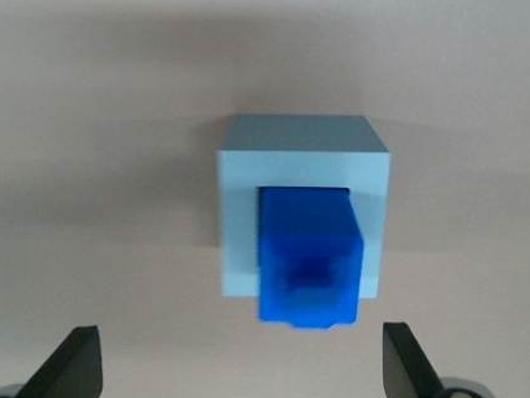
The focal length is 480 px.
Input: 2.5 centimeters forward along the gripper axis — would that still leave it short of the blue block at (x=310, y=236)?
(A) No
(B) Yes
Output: B
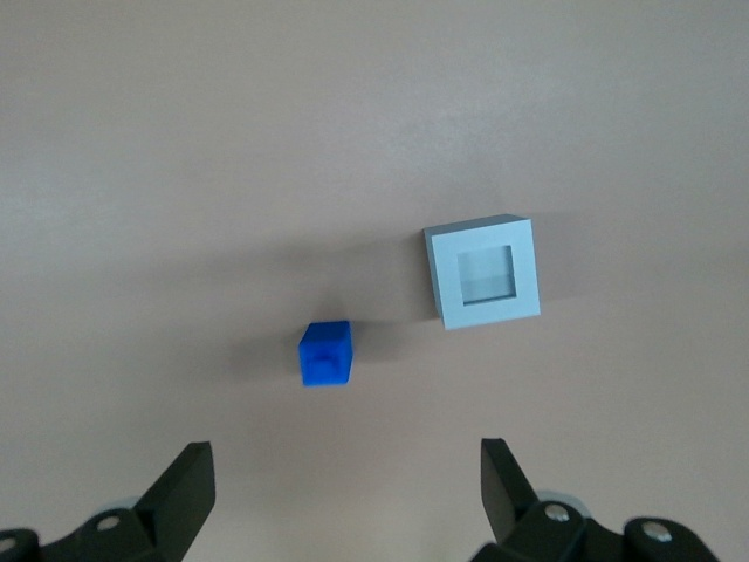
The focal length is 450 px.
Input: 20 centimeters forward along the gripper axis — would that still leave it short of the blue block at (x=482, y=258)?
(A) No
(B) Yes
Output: B
